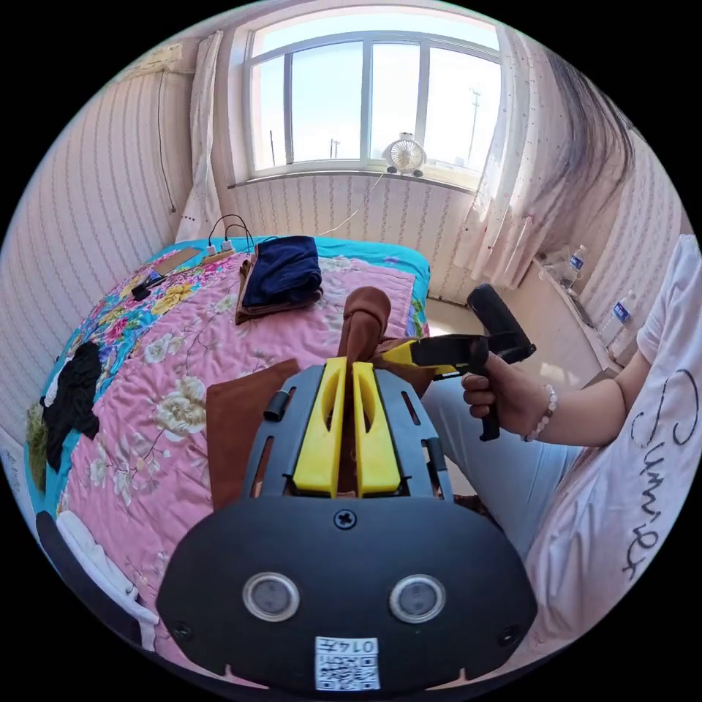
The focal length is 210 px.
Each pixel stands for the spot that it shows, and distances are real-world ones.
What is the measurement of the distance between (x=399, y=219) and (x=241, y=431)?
1653 mm

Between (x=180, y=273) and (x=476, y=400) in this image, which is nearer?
(x=476, y=400)

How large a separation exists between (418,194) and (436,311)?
0.967m

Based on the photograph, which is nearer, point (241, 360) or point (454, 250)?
point (241, 360)

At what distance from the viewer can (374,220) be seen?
1.406 metres

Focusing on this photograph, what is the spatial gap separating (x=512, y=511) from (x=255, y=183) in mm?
2415

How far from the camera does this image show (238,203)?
146.3 centimetres

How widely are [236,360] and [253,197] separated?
183.2 centimetres

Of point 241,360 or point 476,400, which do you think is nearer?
point 476,400

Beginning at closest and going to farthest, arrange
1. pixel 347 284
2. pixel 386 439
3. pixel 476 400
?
pixel 386 439 → pixel 476 400 → pixel 347 284

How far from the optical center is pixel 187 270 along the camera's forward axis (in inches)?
35.36

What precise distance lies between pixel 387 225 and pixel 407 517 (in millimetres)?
1762

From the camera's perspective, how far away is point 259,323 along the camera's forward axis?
23.56 inches

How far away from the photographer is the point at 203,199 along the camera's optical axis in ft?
4.080

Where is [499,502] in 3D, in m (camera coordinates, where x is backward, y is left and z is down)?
(-0.296, -0.293, 0.290)

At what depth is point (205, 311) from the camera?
0.631m

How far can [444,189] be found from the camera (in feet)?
3.465

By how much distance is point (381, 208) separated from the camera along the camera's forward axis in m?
1.310

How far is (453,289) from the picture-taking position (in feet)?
5.495

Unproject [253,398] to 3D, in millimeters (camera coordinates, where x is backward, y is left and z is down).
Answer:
(-440, 234, 93)

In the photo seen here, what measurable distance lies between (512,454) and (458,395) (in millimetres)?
171

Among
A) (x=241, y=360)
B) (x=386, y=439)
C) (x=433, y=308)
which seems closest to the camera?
(x=386, y=439)

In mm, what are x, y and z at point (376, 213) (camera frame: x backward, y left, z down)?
(-1355, -173, -1113)
